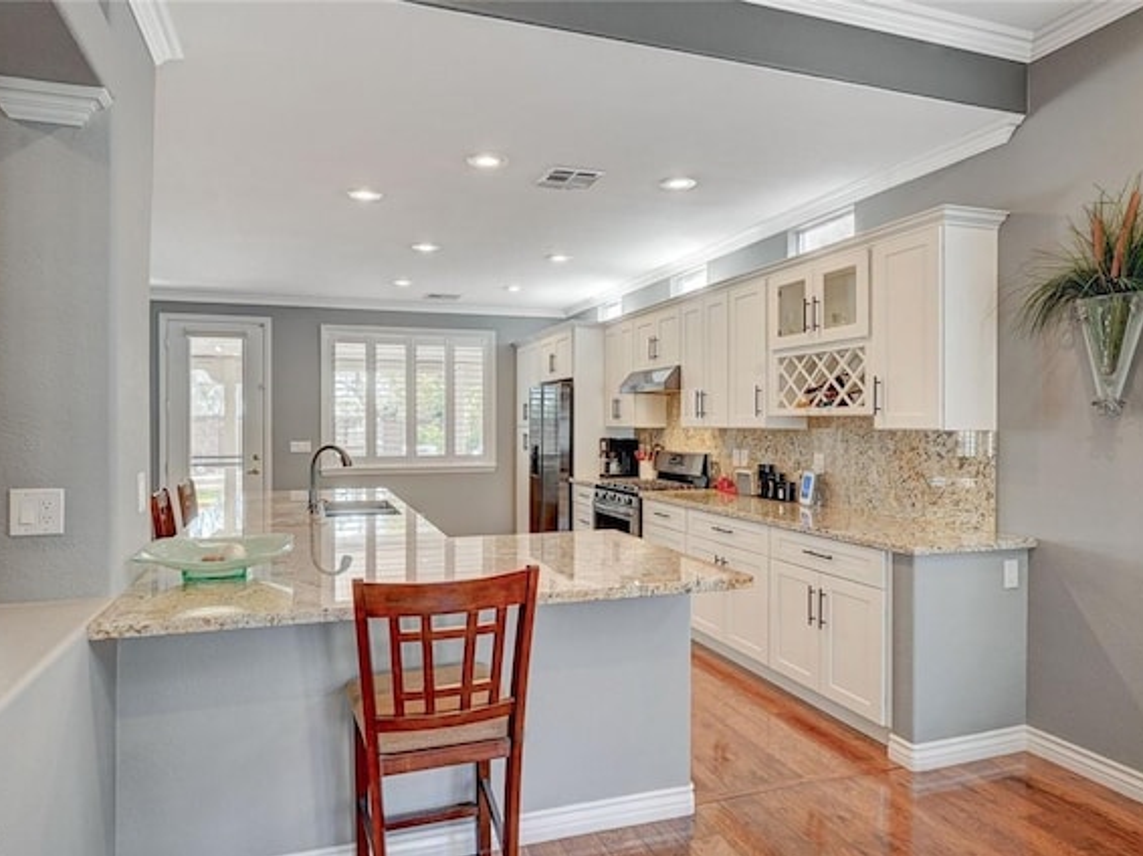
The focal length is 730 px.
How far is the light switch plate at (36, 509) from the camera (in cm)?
186.1
